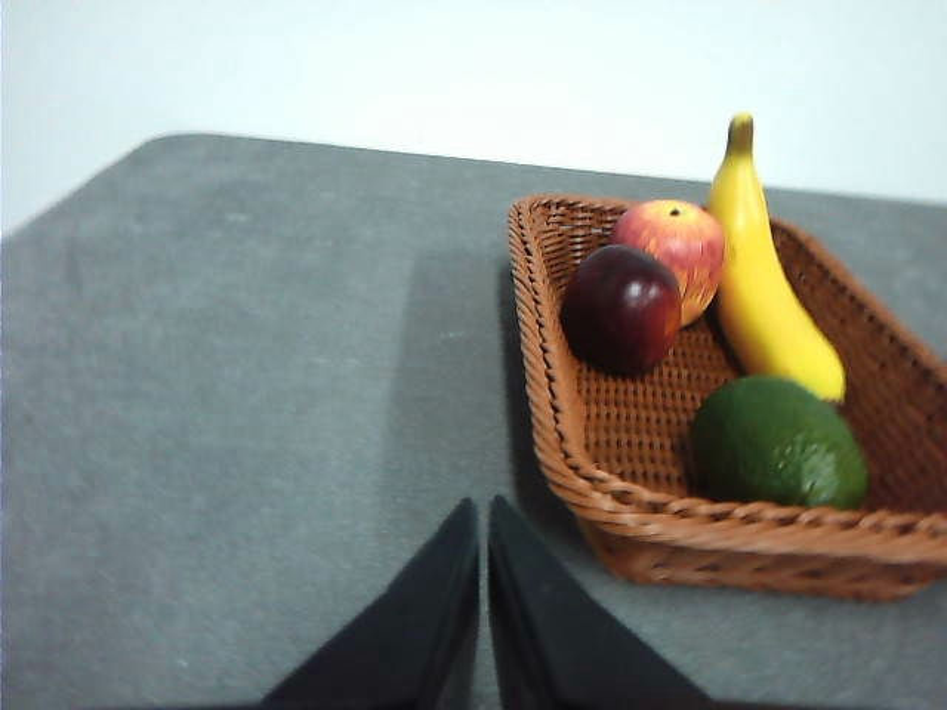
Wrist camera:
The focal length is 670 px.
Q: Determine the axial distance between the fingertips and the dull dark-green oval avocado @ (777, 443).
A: Along the gripper's pointing direction, the dull dark-green oval avocado @ (777, 443) lies ahead of the fingertips by 11.4 cm.
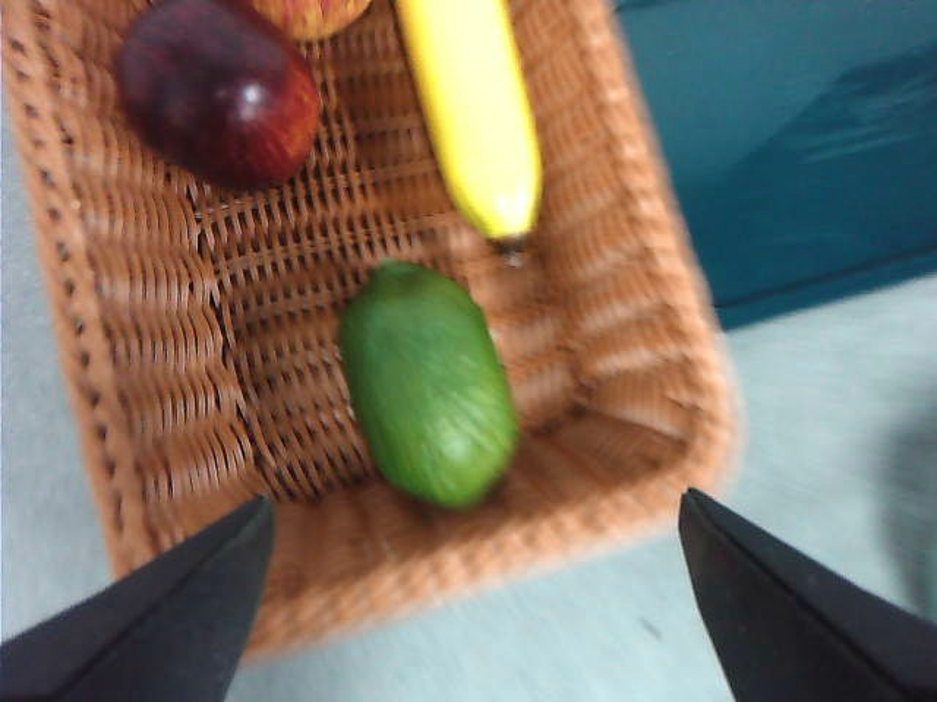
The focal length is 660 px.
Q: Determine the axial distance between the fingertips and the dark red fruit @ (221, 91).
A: Along the gripper's pointing direction, the dark red fruit @ (221, 91) lies ahead of the fingertips by 11.5 cm.
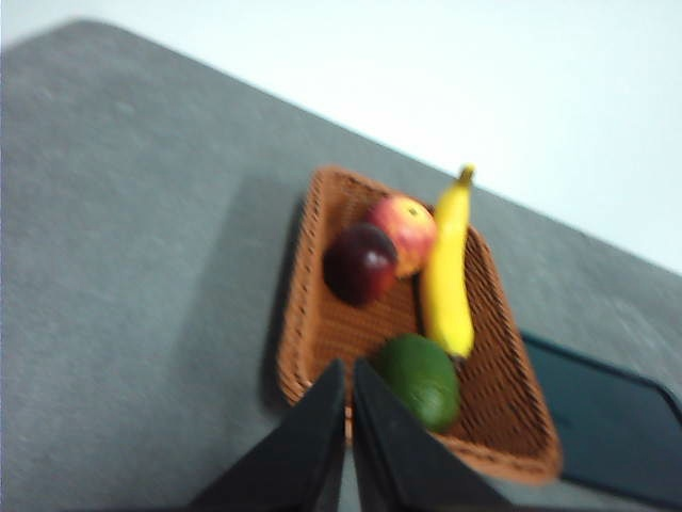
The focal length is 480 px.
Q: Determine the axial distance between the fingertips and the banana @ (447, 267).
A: Along the gripper's pointing direction, the banana @ (447, 267) lies ahead of the fingertips by 30.3 cm.
